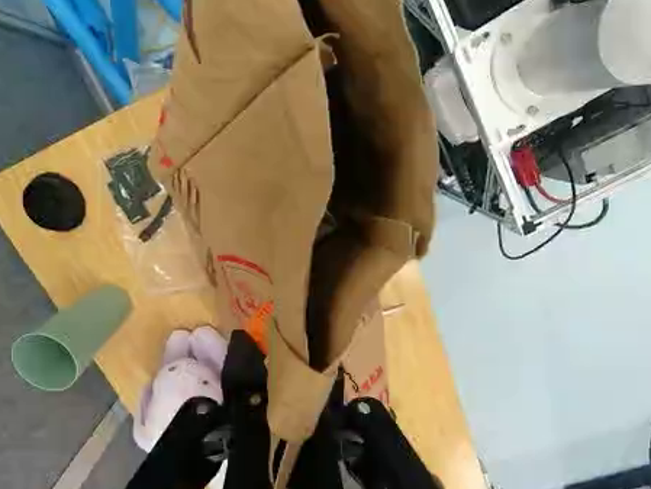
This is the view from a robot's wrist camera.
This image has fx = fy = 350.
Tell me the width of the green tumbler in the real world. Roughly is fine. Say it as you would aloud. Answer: Eight centimetres.
